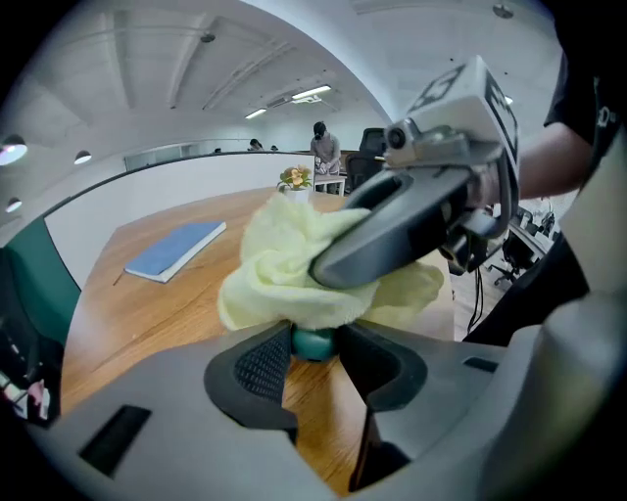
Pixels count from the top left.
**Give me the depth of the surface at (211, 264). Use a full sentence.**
From the lens, the surface at (211, 264) is about 8.8 inches away.

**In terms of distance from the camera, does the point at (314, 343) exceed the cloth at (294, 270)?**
no

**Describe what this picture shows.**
A fisheye view of an office shows gripper jaws around a green object at a wooden table, with a second hand-held gripper holding a pale yellow cloth against it, and a blue book and a potted plant nearby.

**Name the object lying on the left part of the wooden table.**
It is a book or notebook with a blue cover.

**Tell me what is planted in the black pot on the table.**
The pot is white, not black, and it holds a small plant with orange-yellow flowers.

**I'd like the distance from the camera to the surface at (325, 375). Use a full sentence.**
The camera sees the surface at (325, 375) at a depth of 4.2 inches.

